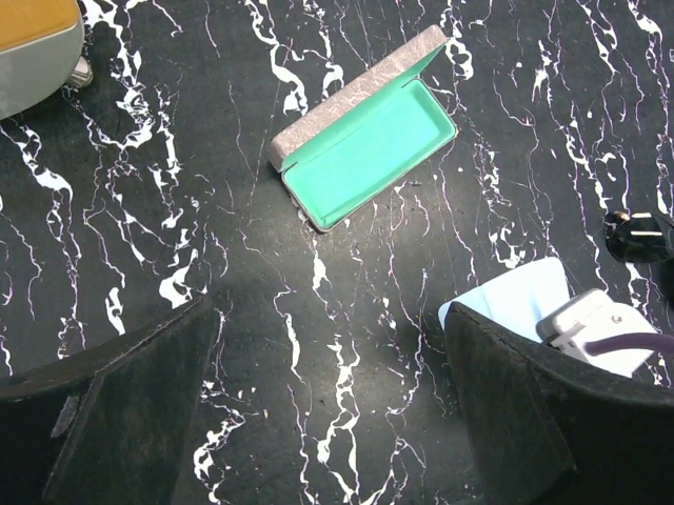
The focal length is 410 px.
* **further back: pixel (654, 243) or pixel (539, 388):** pixel (654, 243)
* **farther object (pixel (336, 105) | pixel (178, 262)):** pixel (178, 262)
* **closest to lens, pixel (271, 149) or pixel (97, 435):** pixel (97, 435)
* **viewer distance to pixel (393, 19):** 39.4 cm
